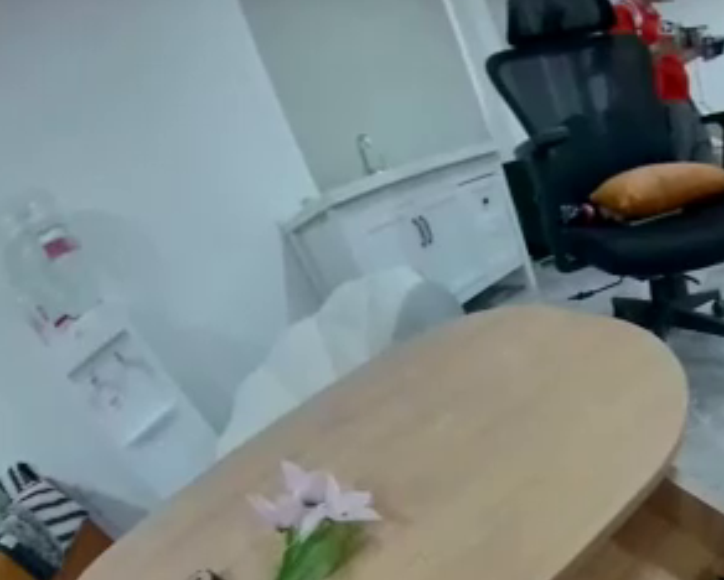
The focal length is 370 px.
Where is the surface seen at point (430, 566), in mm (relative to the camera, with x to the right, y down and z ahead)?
(32, 177, 200)

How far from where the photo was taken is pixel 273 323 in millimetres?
1756

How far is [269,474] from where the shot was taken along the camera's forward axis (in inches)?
17.30

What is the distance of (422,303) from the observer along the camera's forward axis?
3.368ft

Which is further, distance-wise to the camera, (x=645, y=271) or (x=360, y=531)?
(x=645, y=271)

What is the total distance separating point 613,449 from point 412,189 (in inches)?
58.36

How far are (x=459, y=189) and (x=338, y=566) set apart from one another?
1.676 meters

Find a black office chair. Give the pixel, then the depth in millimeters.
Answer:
(631, 102), 943 millimeters

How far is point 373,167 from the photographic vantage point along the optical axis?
1.953 meters

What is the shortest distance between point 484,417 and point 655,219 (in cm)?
80.4

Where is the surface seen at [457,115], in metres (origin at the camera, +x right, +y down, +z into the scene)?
(0.547, -1.178, 2.516)

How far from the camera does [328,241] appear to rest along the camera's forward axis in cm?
155.8

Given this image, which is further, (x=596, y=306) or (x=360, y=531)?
(x=596, y=306)

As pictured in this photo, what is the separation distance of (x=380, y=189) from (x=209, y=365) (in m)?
0.962

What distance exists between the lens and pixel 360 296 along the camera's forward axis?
1324 mm

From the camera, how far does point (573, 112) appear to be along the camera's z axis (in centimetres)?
99.6

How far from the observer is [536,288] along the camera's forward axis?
75.26 inches
